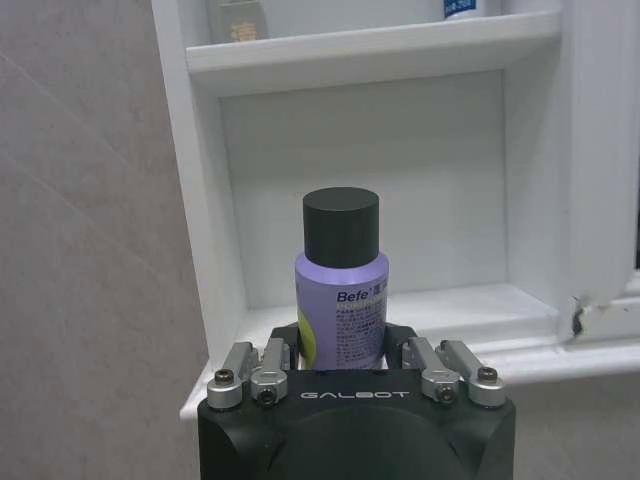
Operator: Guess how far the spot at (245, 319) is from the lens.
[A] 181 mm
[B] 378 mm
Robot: [B]
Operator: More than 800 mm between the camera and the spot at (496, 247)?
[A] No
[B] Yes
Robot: [A]
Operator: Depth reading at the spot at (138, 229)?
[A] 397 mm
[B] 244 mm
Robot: [A]
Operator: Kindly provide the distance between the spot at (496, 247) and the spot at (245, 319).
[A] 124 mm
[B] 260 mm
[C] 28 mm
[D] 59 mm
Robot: [B]
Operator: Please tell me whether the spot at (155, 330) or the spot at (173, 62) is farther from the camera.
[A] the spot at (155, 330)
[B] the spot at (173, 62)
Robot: [A]
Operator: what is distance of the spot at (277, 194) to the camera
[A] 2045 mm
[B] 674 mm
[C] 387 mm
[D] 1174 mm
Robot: [C]
